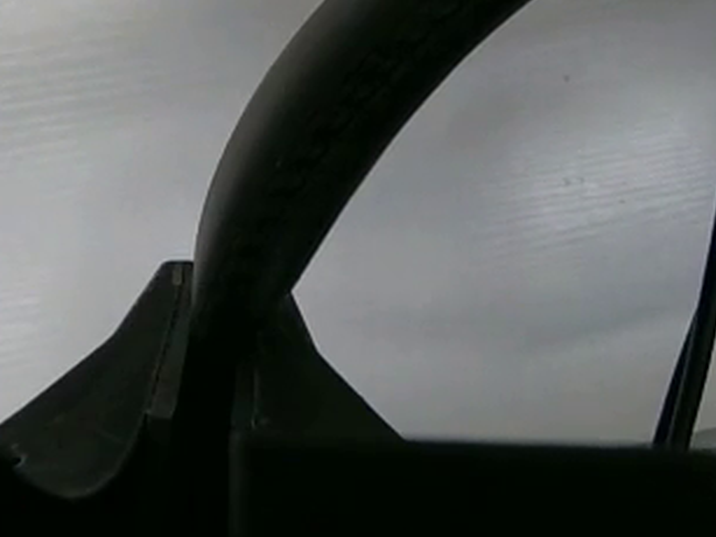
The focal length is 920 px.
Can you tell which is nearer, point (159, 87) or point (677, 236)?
point (159, 87)

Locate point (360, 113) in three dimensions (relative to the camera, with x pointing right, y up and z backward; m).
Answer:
(0.000, 0.016, -0.097)

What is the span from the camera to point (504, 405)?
1.235 feet

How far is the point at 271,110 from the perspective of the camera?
101mm

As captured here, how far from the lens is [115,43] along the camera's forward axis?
293 mm

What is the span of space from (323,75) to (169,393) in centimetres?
3.7

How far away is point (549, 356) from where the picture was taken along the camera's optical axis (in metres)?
0.37

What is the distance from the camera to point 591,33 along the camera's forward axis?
12.61 inches

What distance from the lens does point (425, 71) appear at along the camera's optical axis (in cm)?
9.6

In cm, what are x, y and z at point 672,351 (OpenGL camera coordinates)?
(12.3, -3.2, -37.9)

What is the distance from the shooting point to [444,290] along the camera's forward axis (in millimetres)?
351

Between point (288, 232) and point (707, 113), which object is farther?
point (707, 113)

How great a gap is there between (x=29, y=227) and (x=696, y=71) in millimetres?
243

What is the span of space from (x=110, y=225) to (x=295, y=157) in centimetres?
23.4

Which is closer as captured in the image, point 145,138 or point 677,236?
point 145,138

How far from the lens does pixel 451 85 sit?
319 mm

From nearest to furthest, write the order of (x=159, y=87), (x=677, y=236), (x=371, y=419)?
1. (x=371, y=419)
2. (x=159, y=87)
3. (x=677, y=236)

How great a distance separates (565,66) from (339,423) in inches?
10.40

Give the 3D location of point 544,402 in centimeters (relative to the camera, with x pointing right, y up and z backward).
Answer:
(7.3, -5.2, -37.9)

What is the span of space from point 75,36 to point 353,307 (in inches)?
5.52

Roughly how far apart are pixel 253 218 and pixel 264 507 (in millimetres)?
70

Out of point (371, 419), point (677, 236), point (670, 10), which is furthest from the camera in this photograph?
point (677, 236)

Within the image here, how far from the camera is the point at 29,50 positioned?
0.29m
